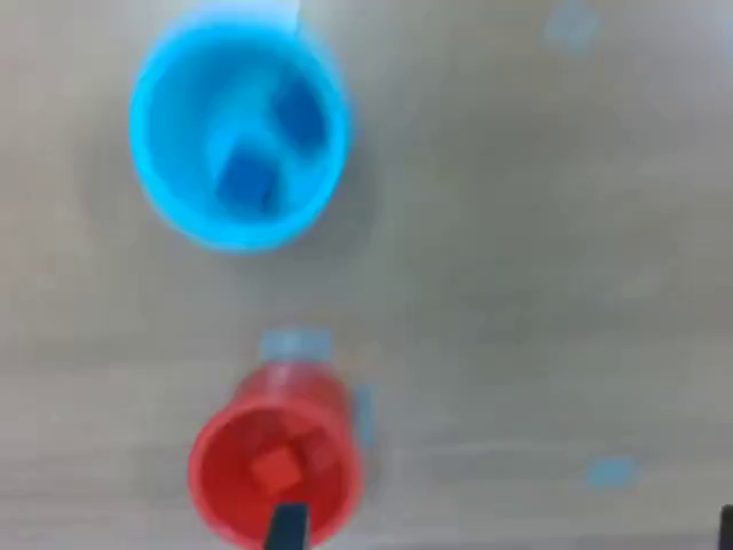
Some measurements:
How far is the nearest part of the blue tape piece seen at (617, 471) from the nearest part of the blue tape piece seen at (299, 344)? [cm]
18
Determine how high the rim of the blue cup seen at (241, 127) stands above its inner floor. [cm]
7
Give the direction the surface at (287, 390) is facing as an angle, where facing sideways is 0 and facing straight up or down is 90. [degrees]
11
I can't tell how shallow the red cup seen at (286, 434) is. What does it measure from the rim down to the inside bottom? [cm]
7
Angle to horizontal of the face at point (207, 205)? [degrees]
87
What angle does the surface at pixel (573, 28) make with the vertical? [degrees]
89
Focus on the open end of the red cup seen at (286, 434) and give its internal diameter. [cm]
9
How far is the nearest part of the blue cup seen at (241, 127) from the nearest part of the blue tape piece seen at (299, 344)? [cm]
8
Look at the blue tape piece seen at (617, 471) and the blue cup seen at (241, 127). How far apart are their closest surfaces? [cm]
25
